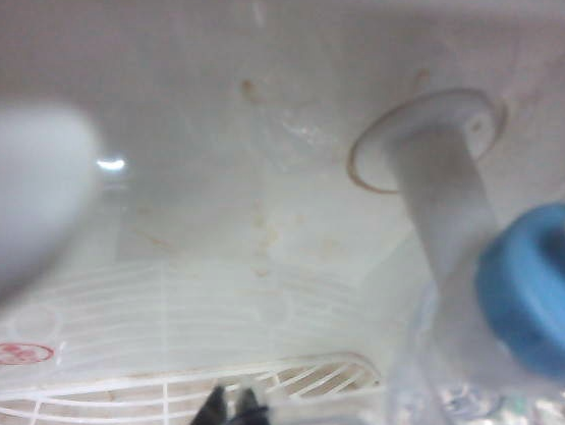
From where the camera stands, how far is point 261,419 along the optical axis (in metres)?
0.084

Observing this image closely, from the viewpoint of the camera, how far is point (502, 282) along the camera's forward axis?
0.064 metres

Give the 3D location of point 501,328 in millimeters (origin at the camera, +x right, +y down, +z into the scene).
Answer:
(30, 16, 64)

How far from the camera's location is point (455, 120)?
3.64 inches

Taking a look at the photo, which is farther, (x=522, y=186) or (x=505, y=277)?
(x=522, y=186)

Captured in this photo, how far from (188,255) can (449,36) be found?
8.2 centimetres

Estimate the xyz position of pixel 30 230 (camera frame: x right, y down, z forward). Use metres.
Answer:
(-0.055, 0.004, 0.100)

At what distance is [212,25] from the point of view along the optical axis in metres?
0.066

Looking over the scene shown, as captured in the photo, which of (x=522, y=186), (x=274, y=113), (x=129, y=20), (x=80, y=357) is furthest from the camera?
(x=80, y=357)

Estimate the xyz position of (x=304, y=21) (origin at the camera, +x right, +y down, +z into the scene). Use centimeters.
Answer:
(0.3, -2.8, 6.9)

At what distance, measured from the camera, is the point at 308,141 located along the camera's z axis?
92 mm

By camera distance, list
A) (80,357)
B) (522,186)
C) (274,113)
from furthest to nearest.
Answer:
(80,357) → (522,186) → (274,113)

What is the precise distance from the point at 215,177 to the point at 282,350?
0.489 feet

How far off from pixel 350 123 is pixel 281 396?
18.1 cm

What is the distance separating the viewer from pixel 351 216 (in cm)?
12.2

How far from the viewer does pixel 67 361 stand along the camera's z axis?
18.6cm

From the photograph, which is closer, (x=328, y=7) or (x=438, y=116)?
(x=328, y=7)

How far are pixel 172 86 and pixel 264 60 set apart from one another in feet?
0.049

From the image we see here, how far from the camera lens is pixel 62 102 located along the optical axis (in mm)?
72

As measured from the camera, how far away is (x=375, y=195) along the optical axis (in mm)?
114

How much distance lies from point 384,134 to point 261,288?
0.079 meters

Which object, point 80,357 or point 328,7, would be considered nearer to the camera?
point 328,7

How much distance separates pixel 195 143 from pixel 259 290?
0.080 meters
